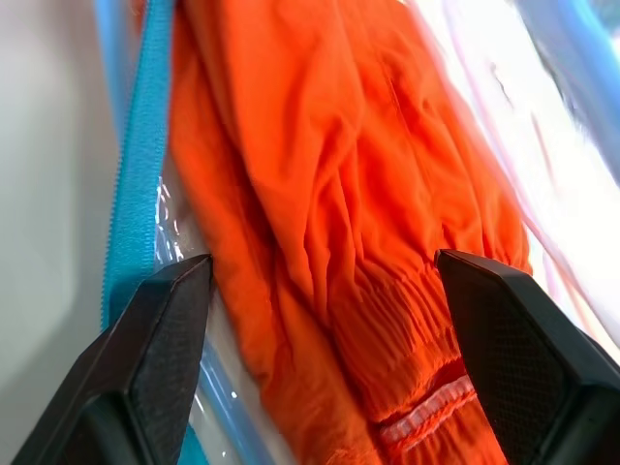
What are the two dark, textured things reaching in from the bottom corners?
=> The gripper's fingers.
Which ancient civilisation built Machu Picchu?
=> The Inca.
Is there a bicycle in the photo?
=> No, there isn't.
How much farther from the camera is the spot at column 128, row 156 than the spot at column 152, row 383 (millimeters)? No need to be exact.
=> approximately 26 millimeters
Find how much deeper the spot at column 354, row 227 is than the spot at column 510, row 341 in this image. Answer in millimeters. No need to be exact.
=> approximately 37 millimeters
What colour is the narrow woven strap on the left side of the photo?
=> The strap is teal blue.
